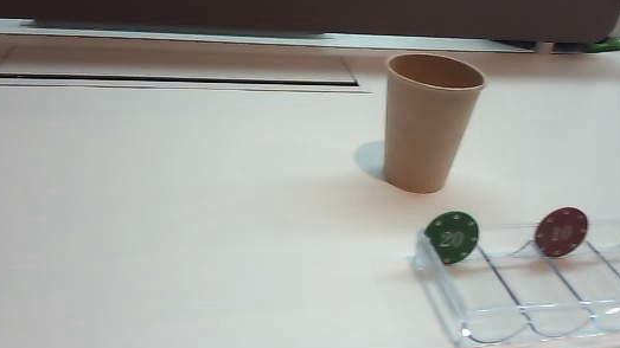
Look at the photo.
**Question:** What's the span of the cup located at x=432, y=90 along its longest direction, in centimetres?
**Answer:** around 10.8 cm

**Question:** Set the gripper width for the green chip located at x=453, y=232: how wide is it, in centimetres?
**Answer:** around 3.1 cm

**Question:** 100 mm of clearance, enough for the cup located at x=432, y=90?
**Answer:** yes

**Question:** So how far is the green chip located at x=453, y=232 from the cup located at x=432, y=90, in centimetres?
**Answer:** around 10.0 cm

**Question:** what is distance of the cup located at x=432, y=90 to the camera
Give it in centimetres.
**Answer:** around 36.9 cm

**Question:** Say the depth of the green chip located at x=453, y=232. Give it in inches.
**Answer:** around 13.4 in

